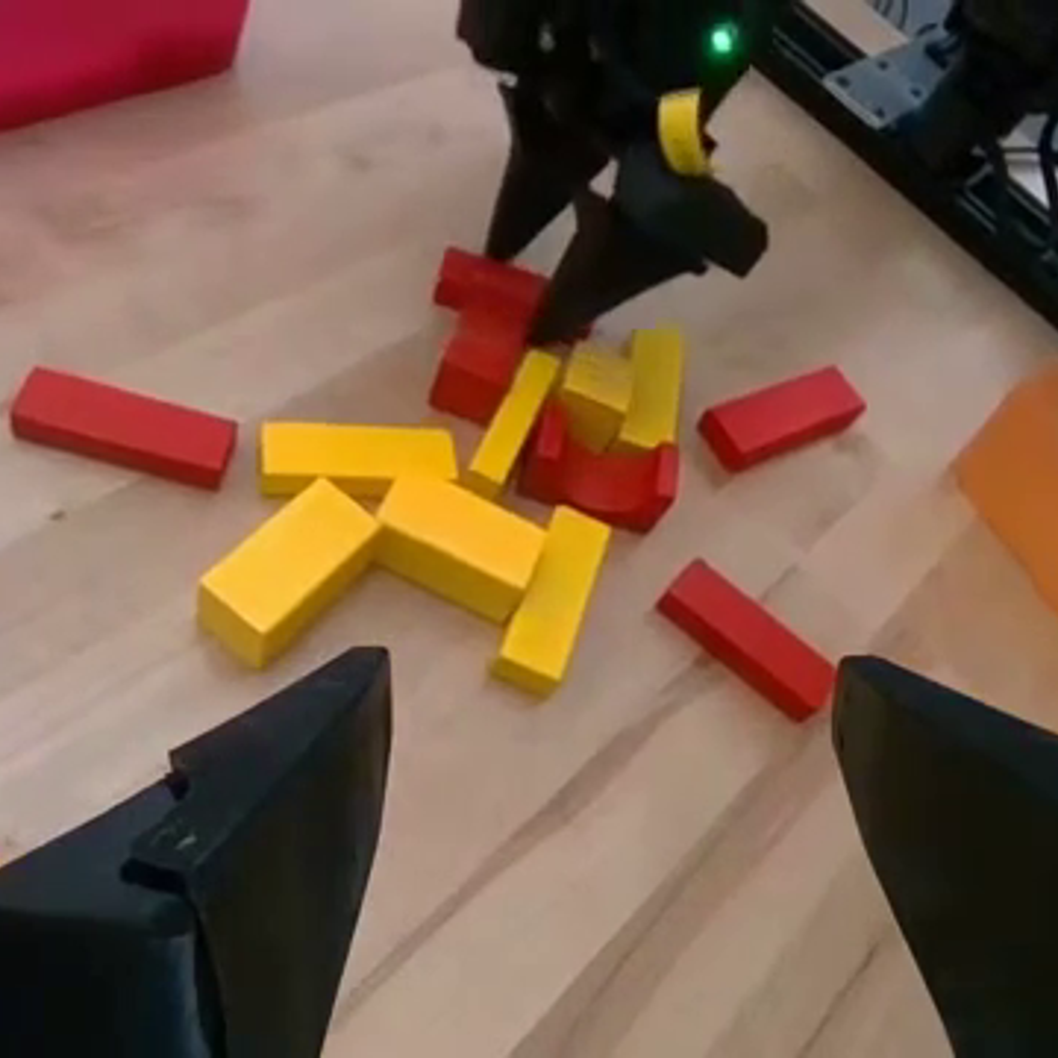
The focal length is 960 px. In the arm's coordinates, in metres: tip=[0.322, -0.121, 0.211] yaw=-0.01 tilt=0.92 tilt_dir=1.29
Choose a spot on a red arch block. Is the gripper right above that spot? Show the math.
Red arch block: pixel (615, 486)
Going straight down, the gripper lands at: (314, 946)
Gap right in the picture ~ 0.105 m
Gap up in the picture ~ 0.185 m
Picture right, in the arm's axes = (cos(yaw), sin(yaw)) = (cos(-0.01), sin(-0.01)) = (1.000, -0.010)
Picture up, in the arm's axes = (-sin(yaw), cos(yaw)) = (0.010, 1.000)
Move = gap right * picture right + gap up * picture up = 0.105 * (1.000, -0.010) + 0.185 * (0.010, 1.000) = (0.107, 0.184) m
New position = tip + move = (0.322, -0.121) + (0.107, 0.184) = (0.429, 0.063) m
Length of the move = sqrt(0.107**2 + 0.184**2) = 0.213 m
Lined up (within 0.02 m)? 0.213 >= 0.02, so no
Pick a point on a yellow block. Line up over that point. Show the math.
Yellow block: pixel (295, 562)
Going straight down, the gripper lands at: (314, 946)
Gap right in the picture ~ -0.023 m
Gap up in the picture ~ 0.118 m
Picture right, in the arm's axes = (cos(yaw), sin(yaw)) = (cos(-0.01), sin(-0.01)) = (1.000, -0.010)
Picture up, in the arm's axes = (-sin(yaw), cos(yaw)) = (0.010, 1.000)
Move = gap right * picture right + gap up * picture up = -0.023 * (1.000, -0.010) + 0.118 * (0.010, 1.000) = (-0.022, 0.118) m
New position = tip + move = (0.322, -0.121) + (-0.022, 0.118) = (0.300, -0.003) m
Length of the move = sqrt((-0.022)**2 + 0.118**2) = 0.120 m
Lined up before moving (within 0.02 m)? 0.120 >= 0.02, so no
